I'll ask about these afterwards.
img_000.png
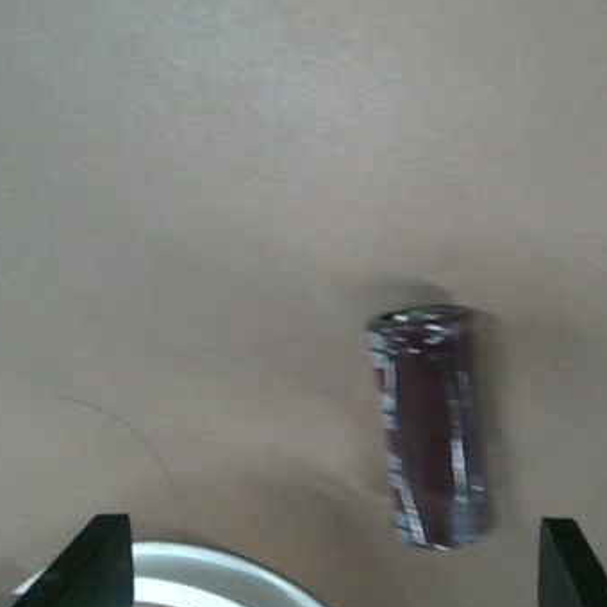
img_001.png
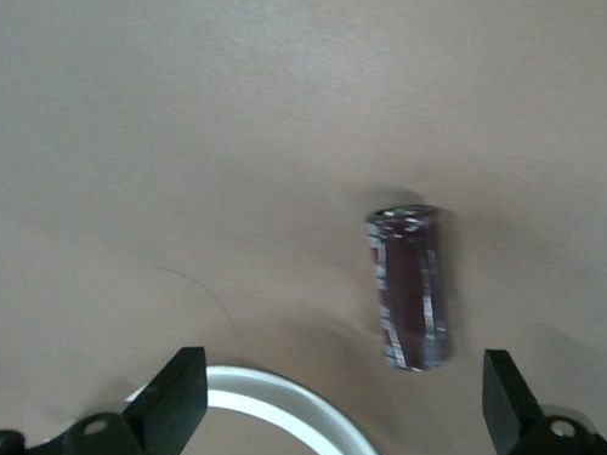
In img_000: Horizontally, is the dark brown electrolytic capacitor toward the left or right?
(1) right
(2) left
1
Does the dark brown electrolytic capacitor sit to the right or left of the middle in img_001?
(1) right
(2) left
1
